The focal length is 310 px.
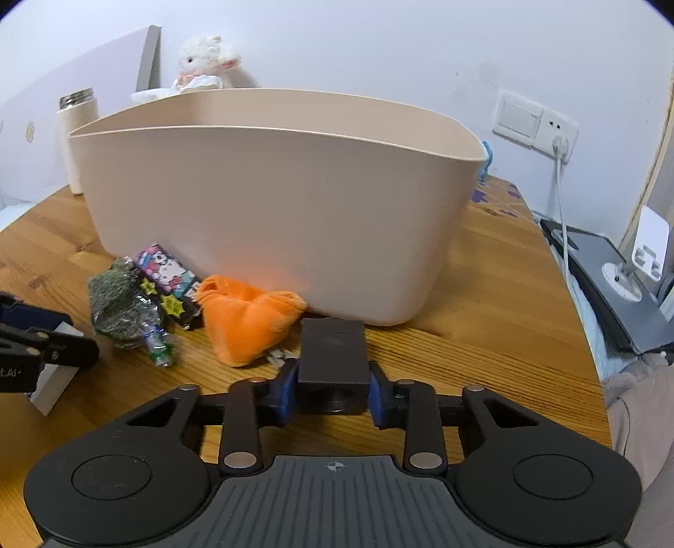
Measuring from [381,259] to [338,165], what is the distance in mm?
53

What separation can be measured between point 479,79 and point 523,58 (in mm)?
107

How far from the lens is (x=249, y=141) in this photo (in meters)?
0.123

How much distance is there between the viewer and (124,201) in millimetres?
168

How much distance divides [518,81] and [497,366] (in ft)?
1.790

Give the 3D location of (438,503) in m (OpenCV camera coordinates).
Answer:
(0.018, 0.036, 0.045)

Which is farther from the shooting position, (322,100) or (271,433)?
(322,100)

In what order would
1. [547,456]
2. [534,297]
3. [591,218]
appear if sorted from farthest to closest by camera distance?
[591,218], [534,297], [547,456]

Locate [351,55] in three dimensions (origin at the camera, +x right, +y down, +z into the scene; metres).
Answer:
(0.031, -0.463, 0.473)

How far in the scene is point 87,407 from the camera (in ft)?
0.439

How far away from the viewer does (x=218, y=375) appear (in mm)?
168

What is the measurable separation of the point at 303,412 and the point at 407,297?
8.8 cm

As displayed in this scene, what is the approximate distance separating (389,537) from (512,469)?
0.099ft

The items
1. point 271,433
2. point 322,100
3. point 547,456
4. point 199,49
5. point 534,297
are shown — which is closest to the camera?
point 547,456

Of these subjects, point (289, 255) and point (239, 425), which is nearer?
point (239, 425)

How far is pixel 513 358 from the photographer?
0.651 feet

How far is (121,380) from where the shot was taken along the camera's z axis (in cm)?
15.3

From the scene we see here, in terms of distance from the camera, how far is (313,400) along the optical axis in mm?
131

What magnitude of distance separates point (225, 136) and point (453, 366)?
0.184 meters

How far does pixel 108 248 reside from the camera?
0.709 feet

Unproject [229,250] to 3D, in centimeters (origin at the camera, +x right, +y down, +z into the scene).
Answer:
(-6.0, -2.7, 17.4)

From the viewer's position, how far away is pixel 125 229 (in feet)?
0.619

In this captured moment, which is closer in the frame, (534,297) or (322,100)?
(534,297)
